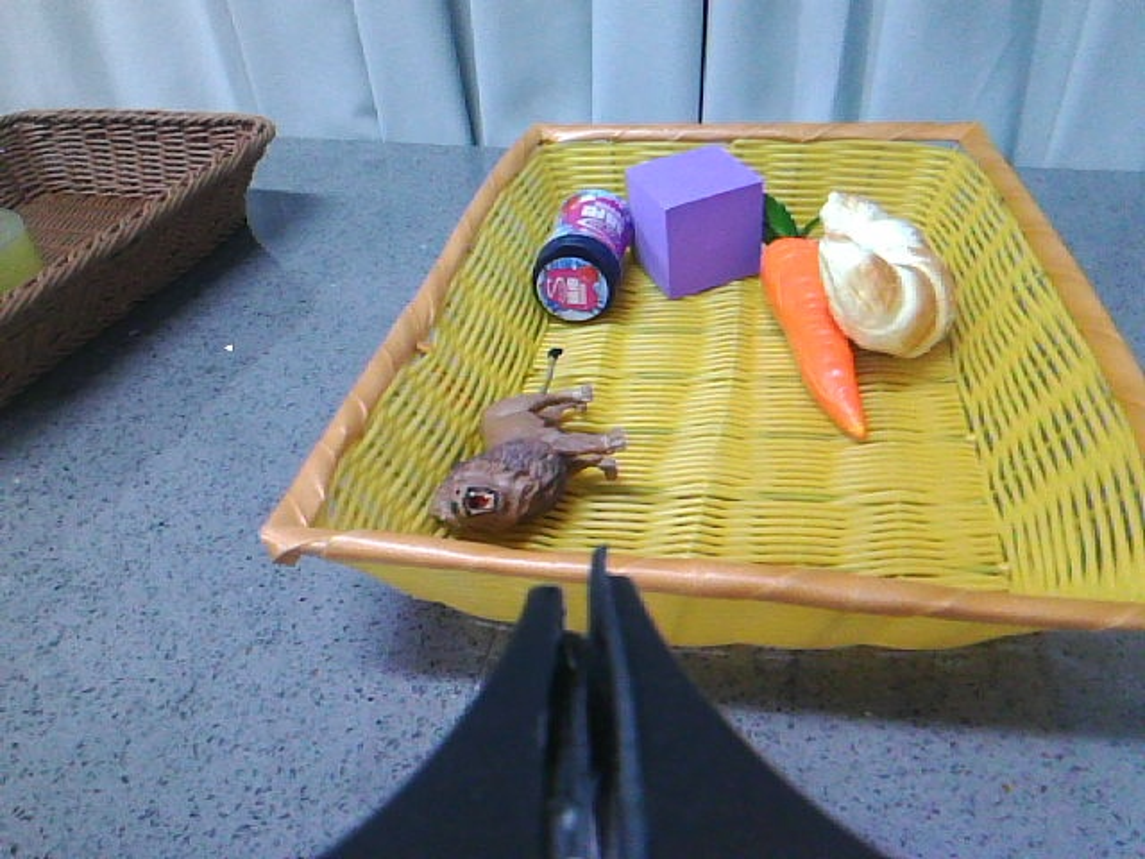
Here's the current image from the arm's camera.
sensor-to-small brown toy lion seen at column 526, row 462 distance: 34.4 centimetres
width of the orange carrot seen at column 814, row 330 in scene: 2.7 centimetres
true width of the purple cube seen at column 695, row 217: 7.4 centimetres
